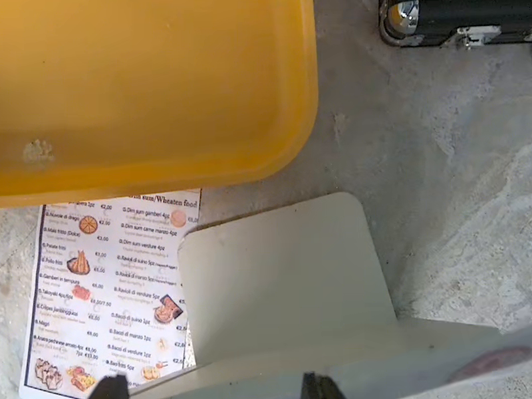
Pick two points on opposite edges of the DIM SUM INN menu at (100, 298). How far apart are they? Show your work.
True size ≈ 13.1 cm
Edge pixels: (33, 295), (184, 302)
Apparent size = √((184 - 33)² + (302 - 295)²) = 151 px
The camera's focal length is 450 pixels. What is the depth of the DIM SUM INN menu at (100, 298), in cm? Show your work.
Distance = focal length · true size / apparent size = 450 · 13.1 / 151 = 39.0 cm
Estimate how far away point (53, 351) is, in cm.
37.8
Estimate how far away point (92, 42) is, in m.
0.38
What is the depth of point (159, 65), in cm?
36.8
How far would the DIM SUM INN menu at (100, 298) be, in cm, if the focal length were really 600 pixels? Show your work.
Distance = focal length · true size / apparent size = 600 · 13.1 / 151 = 52.1 cm
